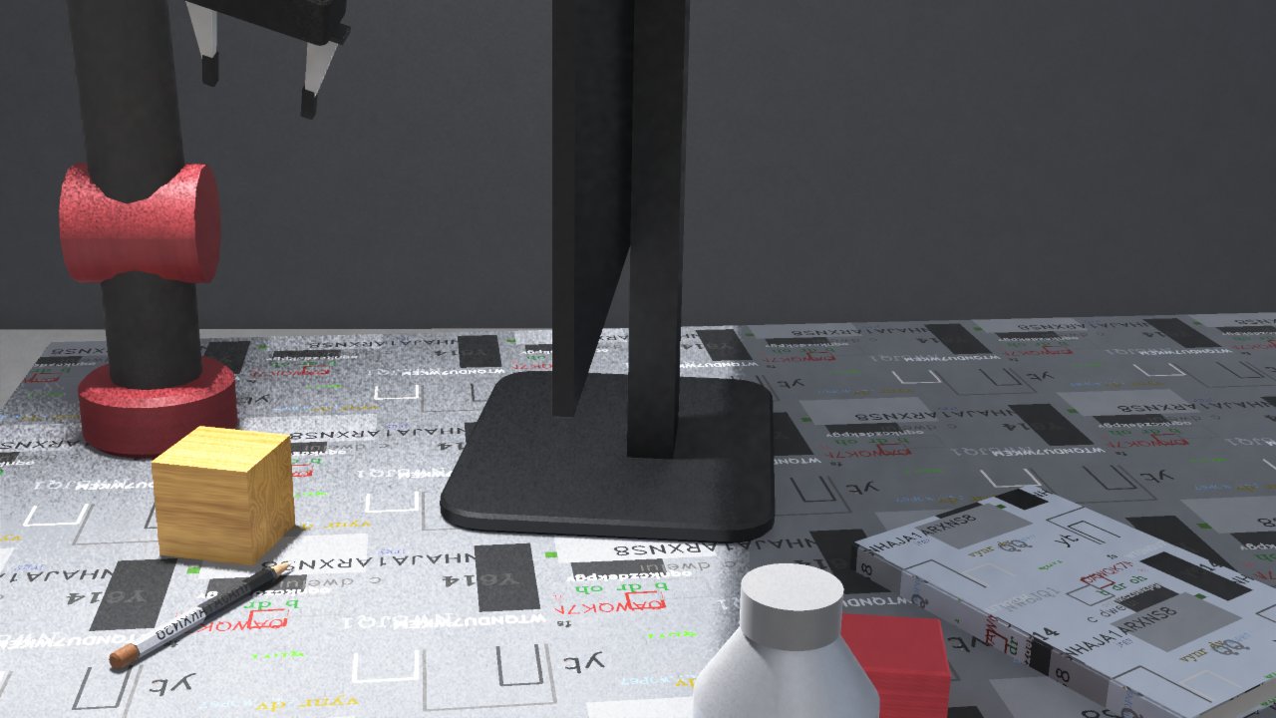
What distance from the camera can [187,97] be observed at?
10.425 ft

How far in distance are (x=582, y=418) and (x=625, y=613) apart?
21.8cm

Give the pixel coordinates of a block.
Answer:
(901, 662)

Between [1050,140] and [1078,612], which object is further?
[1050,140]

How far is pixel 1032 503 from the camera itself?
76.4 cm

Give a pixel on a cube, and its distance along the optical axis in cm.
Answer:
(223, 495), 70.4 cm

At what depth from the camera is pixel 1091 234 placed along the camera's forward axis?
340.0 cm

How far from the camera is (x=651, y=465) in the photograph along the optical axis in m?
0.811

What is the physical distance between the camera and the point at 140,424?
0.823 meters

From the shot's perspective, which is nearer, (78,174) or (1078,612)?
(1078,612)

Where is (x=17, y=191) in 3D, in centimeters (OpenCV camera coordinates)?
(-131.4, -35.4, 321.8)

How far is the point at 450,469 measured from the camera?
0.827 m

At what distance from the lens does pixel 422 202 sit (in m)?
3.281

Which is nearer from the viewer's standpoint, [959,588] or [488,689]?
[488,689]

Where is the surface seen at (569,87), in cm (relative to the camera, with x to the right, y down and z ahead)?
(-2.3, -9.3, 52.2)

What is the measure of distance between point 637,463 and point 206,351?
0.352 meters

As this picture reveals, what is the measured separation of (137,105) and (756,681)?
50.2 cm

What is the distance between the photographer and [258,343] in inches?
40.42

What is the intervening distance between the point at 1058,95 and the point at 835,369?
2494mm
